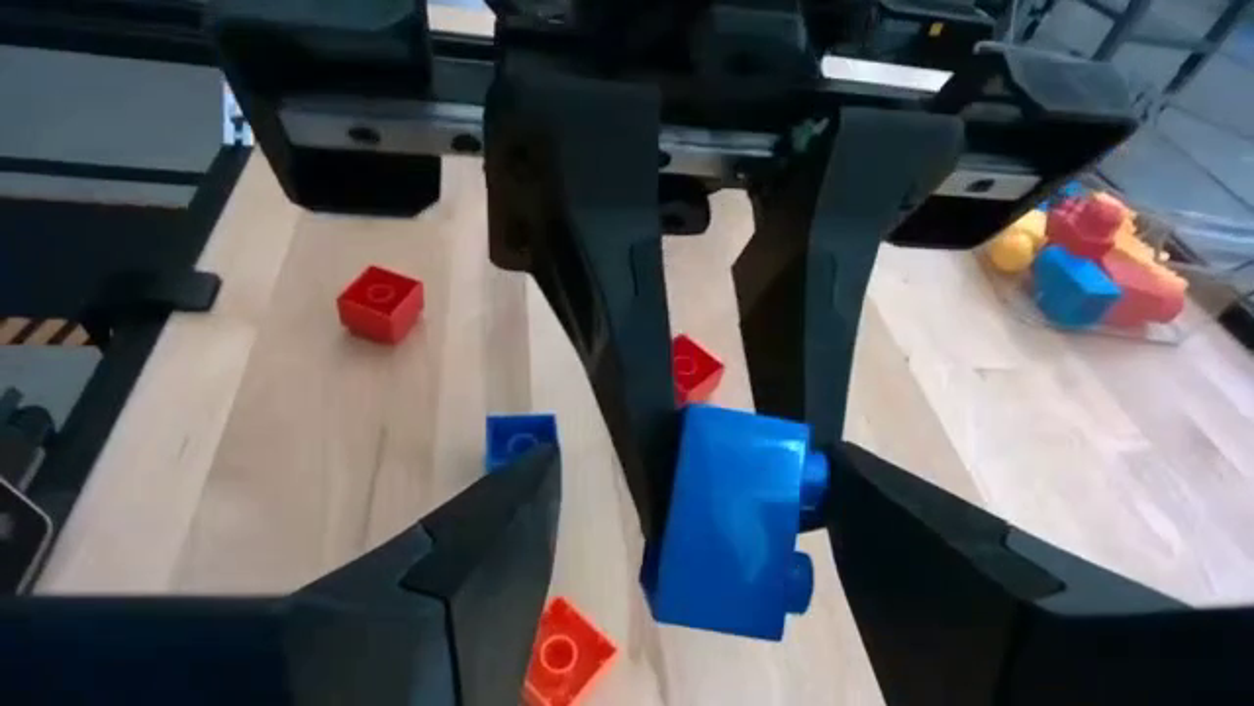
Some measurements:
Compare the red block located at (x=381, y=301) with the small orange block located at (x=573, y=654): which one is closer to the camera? The small orange block.
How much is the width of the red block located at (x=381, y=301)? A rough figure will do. 4 cm.
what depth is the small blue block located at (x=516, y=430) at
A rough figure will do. 29 cm.
